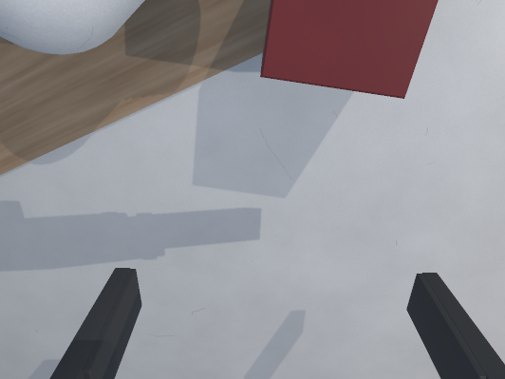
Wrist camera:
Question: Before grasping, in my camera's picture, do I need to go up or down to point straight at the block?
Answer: up

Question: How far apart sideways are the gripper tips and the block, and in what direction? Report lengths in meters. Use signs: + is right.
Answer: 0.020

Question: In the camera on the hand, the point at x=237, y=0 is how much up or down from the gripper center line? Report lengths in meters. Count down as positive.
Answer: -0.104

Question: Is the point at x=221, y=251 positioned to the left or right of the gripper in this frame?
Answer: left

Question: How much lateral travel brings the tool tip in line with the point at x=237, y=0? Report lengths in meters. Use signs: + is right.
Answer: -0.016

